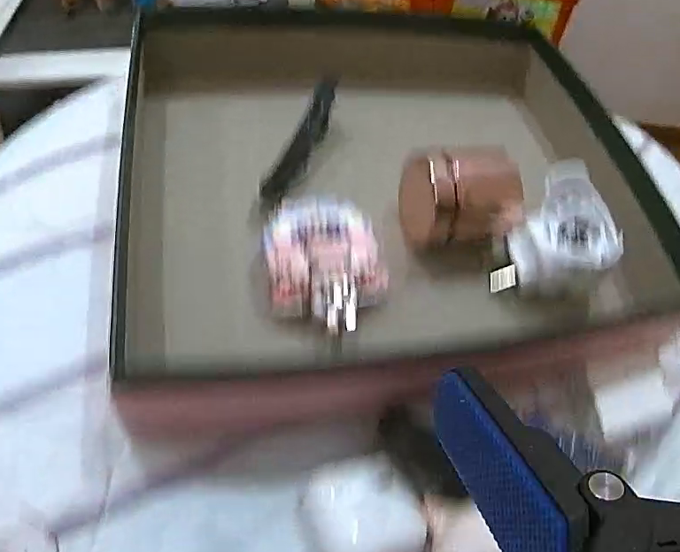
how far away is the surface at (259, 528) from the camera in this shot
Options: 0.286 m | 0.193 m
0.193 m
Please tell me the depth of the surface at (38, 97) as seen from the camera.
Options: 0.802 m | 1.247 m | 0.515 m
0.802 m
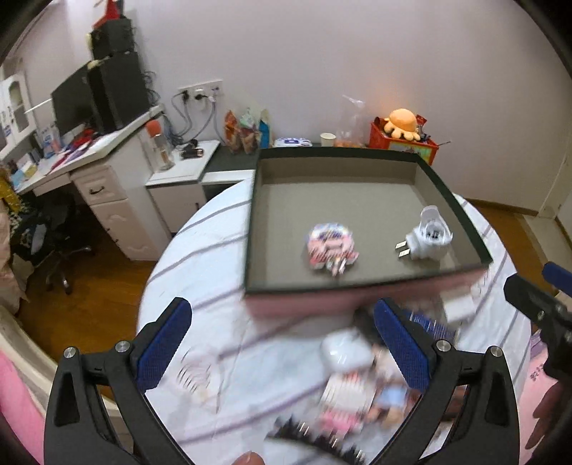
how far away is the surface at (394, 66) from the camera in this shot
Options: 0.498 m | 0.741 m | 1.102 m
0.741 m
Please tell me the depth of the surface at (271, 137) as seen from the camera.
Options: 2.052 m | 1.020 m
1.020 m
